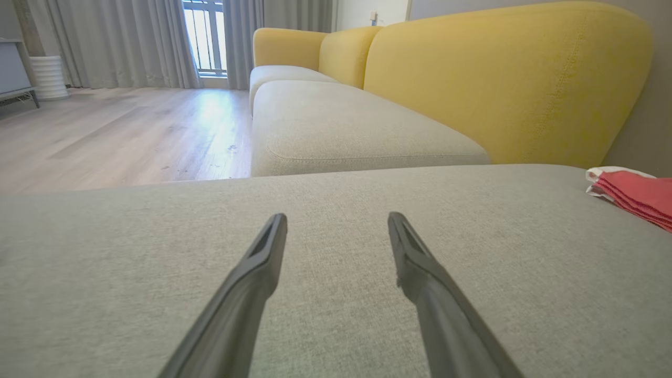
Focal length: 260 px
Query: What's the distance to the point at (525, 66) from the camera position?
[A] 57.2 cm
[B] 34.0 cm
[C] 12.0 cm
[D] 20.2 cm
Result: A
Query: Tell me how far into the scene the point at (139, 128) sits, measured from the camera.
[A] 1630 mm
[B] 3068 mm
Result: A
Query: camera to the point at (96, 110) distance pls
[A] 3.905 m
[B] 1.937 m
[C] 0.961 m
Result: B
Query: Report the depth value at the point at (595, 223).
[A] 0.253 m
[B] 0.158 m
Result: A
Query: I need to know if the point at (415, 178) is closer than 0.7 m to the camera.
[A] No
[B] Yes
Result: B
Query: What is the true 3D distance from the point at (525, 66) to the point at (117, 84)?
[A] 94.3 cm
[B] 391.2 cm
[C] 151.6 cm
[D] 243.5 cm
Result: B
